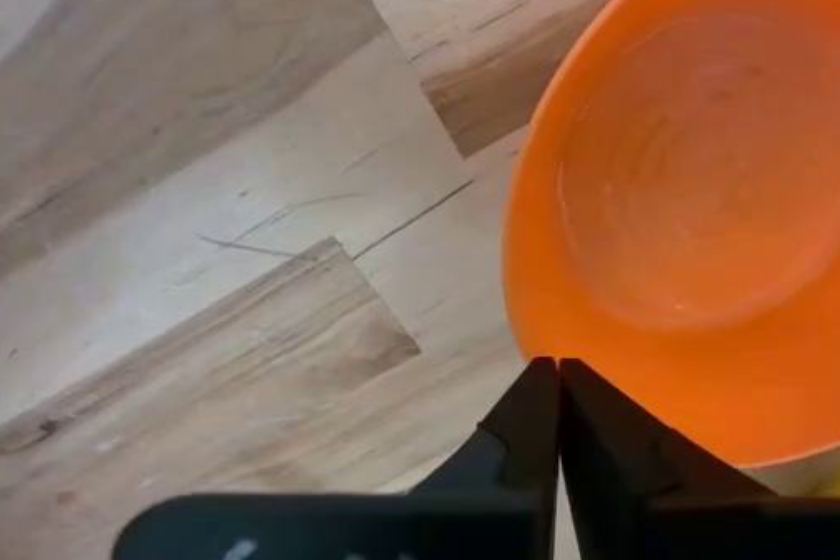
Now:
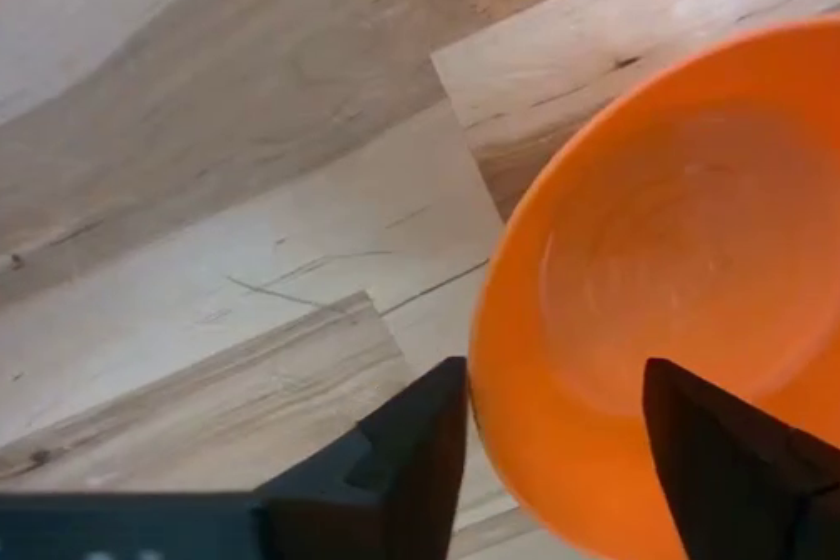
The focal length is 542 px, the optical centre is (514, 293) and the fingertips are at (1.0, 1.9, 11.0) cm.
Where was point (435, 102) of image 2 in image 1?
[376, 35]
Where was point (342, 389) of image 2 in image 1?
[325, 336]
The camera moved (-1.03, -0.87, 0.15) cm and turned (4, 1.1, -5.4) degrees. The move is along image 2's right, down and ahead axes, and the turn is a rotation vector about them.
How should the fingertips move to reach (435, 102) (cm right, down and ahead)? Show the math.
Match in image 1: (376, 35)
Lens distortion: small
Without the rotation = (376, 35) rotated by (-4, -1.1, 5.4) degrees = (392, 67)
Parallax in x = 392 - 435 = -43 px
Pixels from centre = 392 - 514 = -122 px
Depth = (focal length × move right - pixels from centre × move ahead) / parallax = (542 × (-1.03) - (-122) × 0.15) / (-43) = (-558.26 - (-18.3)) / (-43) = -539.96 / (-43) = 12.6 cm
Right of the camera = (x - centre x) × depth / focal length = (435 - 514) × 12.6 / 542 = -1.8 cm
Down from the camera = (y - centre y) × depth / focal length = (102 - 293) × 12.6 / 542 = -4.4 cm
From the fingertips = (right, down, depth) - fingertips = (-1.8, -4.4, 12.6) - (1.0, 1.9, 11.0) = (-2.8, -6.3, 1.6) cm
Between the fingers? no
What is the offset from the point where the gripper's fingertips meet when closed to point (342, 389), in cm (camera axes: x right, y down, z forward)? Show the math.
Match in image 1: (325, 336)
Lens distortion: small
Without the rotation = (325, 336) rotated by (-4, -1.1, 5.4) degrees = (307, 356)
Parallax in x = 307 - 342 = -35 px
Pixels from centre = 307 - 514 = -207 px
Depth = (focal length × move right - pixels from centre × move ahead) / parallax = (542 × (-1.03) - (-207) × 0.15) / (-35) = (-558.26 - (-31.05)) / (-35) = -527.21 / (-35) = 15.1 cm
Right of the camera = (x - centre x) × depth / focal length = (342 - 514) × 15.1 / 542 = -4.8 cm
Down from the camera = (y - centre y) × depth / focal length = (389 - 293) × 15.1 / 542 = 2.7 cm
From the fingertips = (right, down, depth) - fingertips = (-4.8, 2.7, 15.1) - (1.0, 1.9, 11.0) = (-5.8, 0.8, 4.1) cm
Between the fingers? no
